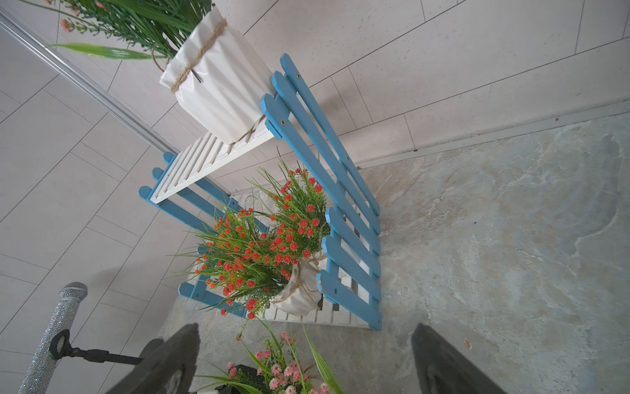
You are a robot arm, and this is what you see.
Depth reading at the surface at (115, 350)? Roughly is fine.
=> 674 mm
quick check: the surface at (564, 345) or the surface at (150, 148) closer to cam?
=> The surface at (564, 345)
please estimate depth for the surface at (184, 173)
Roughly is fine.
=> 316 mm
distance from camera to the surface at (553, 73)? Roughly is fine.
=> 310 mm
How far apart are the surface at (564, 345) and the surface at (499, 144) in real space, point to point? Roughly is fine.
=> 270 mm
Verify: the surface at (499, 144) has smaller depth from the camera than the surface at (399, 124).
=> Yep
Distance from the surface at (115, 350) to the surface at (150, 148)? Roughly is fine.
=> 612 mm
